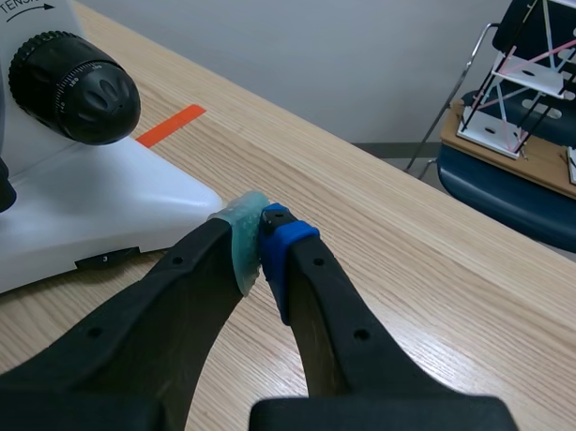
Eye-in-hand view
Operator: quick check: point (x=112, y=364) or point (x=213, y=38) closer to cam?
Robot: point (x=112, y=364)
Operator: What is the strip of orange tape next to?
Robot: It is next to the white device with the black knobs.
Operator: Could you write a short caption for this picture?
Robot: A black gripper with its tips together reaches over a table beside a white piece of equipment.
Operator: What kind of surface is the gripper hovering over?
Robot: It is over a light wood-grain tabletop.
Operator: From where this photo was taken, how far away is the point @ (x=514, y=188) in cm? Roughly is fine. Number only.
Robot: 97
